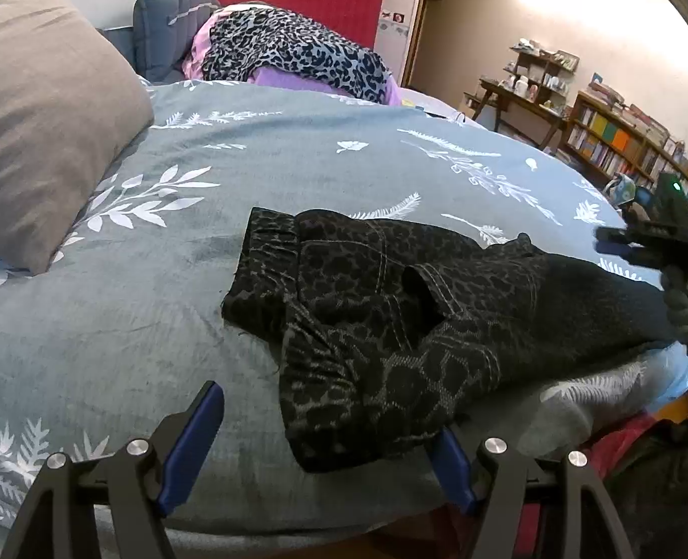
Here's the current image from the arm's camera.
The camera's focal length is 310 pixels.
The bed at pixel 120,333 from the spot at pixel 81,267, distance?
Answer:
9.1 centimeters
Please tell me the depth of the bed at pixel 120,333 as seen from the camera.
Answer:
13.7 centimeters
If you measured straight from the spot at pixel 295,301 to the spot at pixel 393,57 with a ruler, what would you get?
Answer:
410.5 centimeters
Which of the spot at pixel 132,334 and the spot at pixel 407,136 is the camera farther from?
Answer:
The spot at pixel 407,136
